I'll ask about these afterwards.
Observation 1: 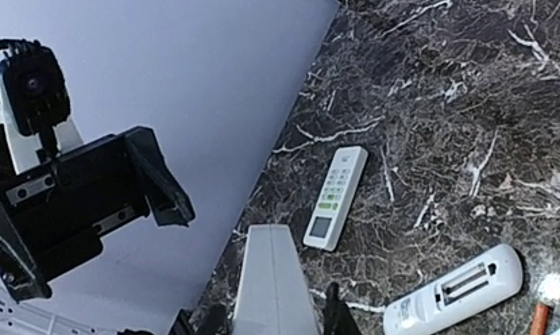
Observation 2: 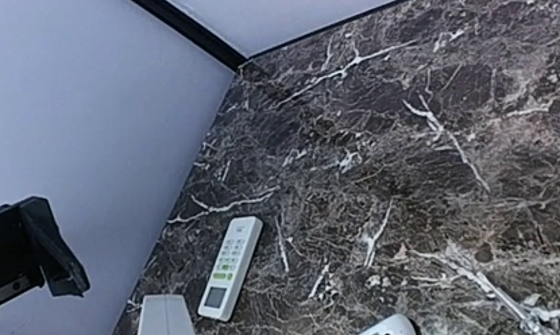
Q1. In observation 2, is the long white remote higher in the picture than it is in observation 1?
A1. no

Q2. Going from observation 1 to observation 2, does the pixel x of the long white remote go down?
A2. yes

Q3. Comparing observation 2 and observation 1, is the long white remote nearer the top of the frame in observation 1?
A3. yes

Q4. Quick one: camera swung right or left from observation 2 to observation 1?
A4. left

